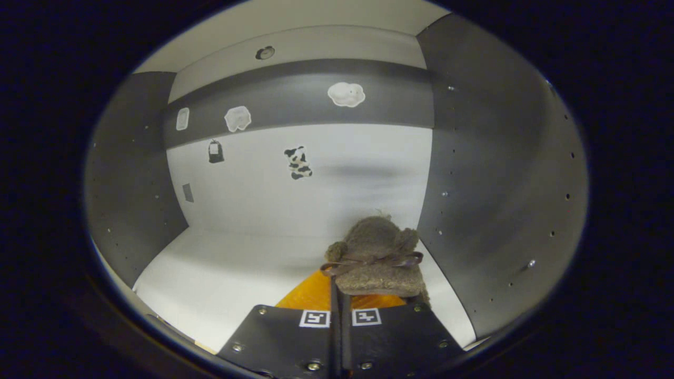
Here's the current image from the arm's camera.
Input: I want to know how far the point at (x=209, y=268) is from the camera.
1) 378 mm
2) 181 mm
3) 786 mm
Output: 2) 181 mm
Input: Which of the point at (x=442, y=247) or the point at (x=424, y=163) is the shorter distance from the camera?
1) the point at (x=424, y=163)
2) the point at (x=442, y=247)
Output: 2) the point at (x=442, y=247)
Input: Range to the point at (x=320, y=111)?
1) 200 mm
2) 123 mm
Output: 1) 200 mm
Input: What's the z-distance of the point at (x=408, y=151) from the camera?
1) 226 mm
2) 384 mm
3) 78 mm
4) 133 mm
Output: 1) 226 mm
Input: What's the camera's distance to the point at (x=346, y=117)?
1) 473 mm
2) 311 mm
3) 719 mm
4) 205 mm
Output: 4) 205 mm
